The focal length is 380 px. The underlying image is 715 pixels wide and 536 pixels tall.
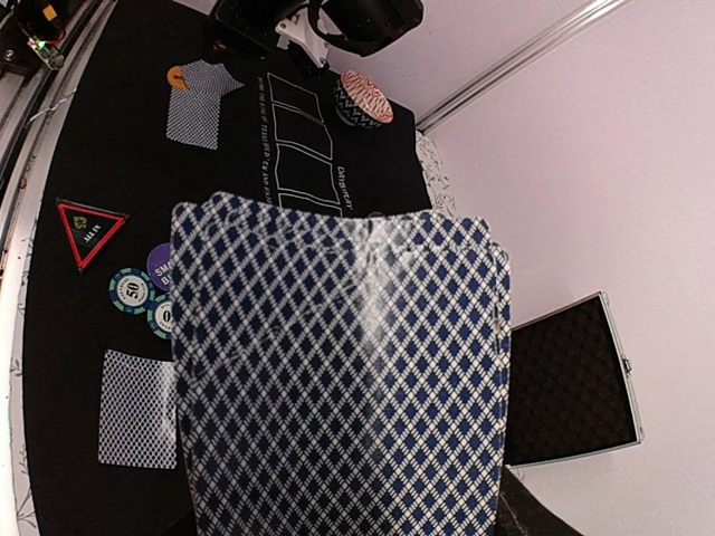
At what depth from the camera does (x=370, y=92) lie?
1.990 feet

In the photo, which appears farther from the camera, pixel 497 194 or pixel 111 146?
pixel 497 194

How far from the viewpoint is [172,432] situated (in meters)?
0.244

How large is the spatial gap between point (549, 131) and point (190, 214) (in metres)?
0.747

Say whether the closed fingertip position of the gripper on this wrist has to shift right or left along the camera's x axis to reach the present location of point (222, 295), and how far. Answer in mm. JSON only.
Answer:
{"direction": "left", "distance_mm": 24}

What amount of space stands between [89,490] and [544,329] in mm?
539

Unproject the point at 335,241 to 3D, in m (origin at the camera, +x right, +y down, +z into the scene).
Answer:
(-0.005, -0.005, 0.076)

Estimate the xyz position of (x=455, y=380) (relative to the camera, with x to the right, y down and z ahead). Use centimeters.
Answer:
(1.8, 2.1, 6.8)

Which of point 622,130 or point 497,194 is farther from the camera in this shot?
point 497,194

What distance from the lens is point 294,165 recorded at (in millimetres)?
470

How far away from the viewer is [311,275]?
7.0 centimetres

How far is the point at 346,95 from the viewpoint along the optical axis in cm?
55.7

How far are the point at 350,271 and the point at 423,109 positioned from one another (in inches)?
34.20

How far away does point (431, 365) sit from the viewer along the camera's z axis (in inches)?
2.72

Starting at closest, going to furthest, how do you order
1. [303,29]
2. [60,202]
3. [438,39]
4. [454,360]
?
[454,360], [60,202], [303,29], [438,39]

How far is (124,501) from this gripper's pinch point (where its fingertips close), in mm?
227

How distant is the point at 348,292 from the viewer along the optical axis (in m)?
0.072

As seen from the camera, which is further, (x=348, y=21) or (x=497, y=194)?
(x=497, y=194)

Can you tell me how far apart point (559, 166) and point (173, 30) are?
0.672 m

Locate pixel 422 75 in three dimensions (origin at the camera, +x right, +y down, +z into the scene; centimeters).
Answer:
(13.6, -41.0, 73.9)

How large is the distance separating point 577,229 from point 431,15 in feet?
1.548

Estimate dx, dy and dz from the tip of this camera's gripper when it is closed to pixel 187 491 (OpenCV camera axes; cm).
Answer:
(-13.1, 11.7, 13.8)

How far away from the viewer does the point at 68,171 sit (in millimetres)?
259

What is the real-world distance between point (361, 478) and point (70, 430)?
0.252m

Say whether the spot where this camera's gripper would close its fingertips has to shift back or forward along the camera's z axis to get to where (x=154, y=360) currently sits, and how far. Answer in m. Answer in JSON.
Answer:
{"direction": "forward", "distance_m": 0.169}

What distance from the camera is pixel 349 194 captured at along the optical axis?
0.525 meters

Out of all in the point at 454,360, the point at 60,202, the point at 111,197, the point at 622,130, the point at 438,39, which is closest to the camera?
the point at 454,360
